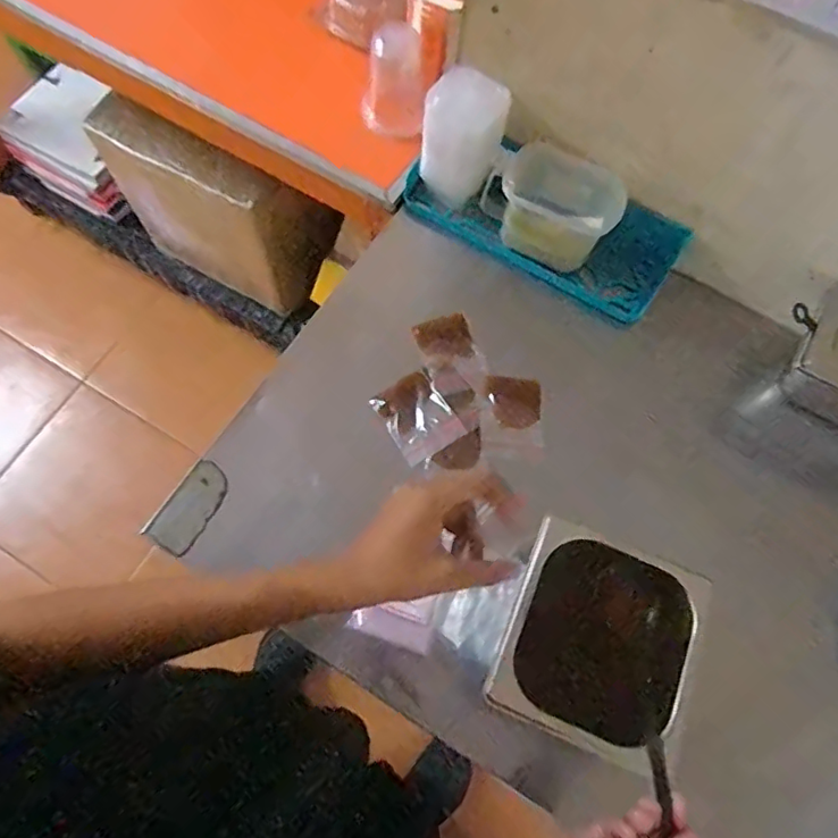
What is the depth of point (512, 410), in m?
0.708
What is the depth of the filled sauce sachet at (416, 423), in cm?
69.6
